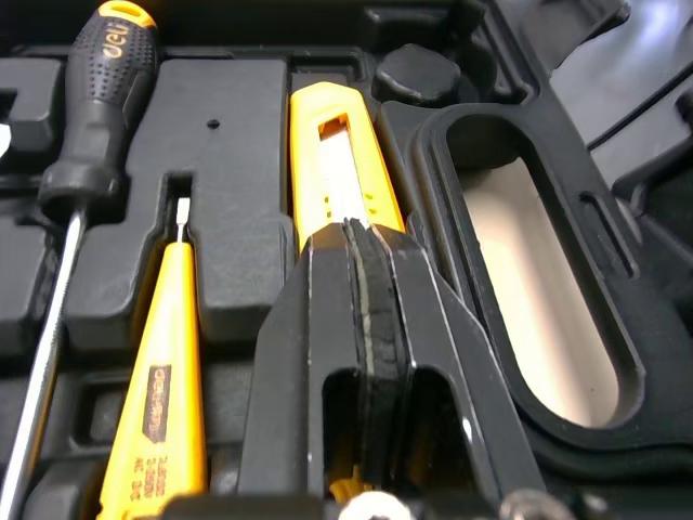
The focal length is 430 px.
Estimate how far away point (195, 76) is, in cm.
14.0
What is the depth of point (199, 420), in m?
0.08
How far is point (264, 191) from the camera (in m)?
0.12
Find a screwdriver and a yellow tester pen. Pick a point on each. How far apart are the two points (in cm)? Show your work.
Screwdriver: at (112, 60), depth ≈ 13.1 cm
Yellow tester pen: at (338, 186), depth ≈ 11.5 cm
Difference in the image plane ≈ 8.2 cm
Depth difference = 13.1 − 11.5 = 1.6 cm
Total distance = √(difference in the image plane² + depth difference²) = √(8.2² + 1.6²) = 8.4 cm
